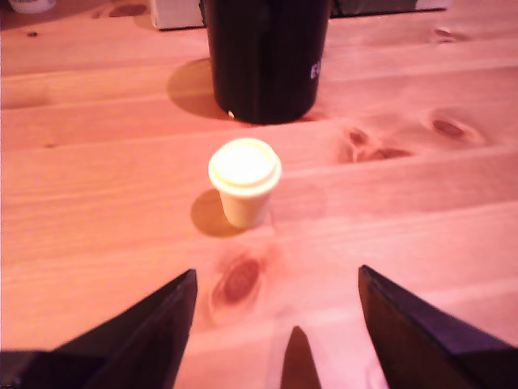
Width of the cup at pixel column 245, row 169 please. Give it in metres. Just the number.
0.033

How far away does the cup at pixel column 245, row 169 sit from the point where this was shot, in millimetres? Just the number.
174

